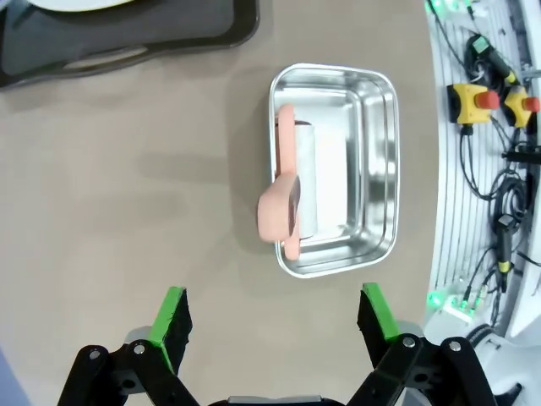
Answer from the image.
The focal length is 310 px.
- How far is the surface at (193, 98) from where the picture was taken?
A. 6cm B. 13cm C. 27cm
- C
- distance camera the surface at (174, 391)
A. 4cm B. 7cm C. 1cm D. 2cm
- B
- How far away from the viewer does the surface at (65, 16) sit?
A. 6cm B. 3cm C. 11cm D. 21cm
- D
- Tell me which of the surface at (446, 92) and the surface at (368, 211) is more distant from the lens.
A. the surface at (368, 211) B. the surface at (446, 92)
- B
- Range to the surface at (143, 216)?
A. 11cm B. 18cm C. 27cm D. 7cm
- C
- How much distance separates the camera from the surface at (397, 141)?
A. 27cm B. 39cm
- A
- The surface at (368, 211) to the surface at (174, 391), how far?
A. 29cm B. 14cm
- A
